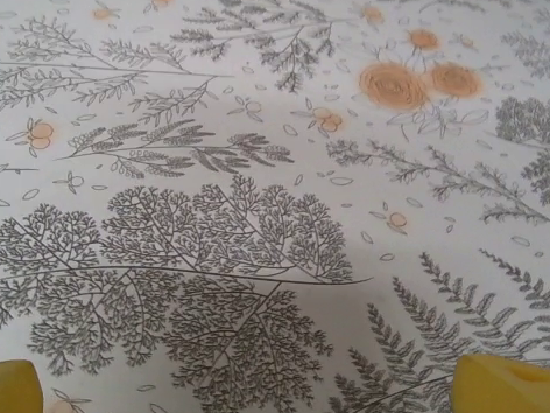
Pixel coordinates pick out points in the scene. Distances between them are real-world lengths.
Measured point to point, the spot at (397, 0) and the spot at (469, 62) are 71 mm apart.
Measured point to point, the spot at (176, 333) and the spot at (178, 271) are 26 mm apart.
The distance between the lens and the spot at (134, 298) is 175 mm.
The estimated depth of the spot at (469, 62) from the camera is 293 mm.
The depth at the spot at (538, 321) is 198 mm.
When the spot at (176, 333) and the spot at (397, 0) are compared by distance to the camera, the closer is the spot at (176, 333).
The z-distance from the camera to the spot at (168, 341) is 168 mm.
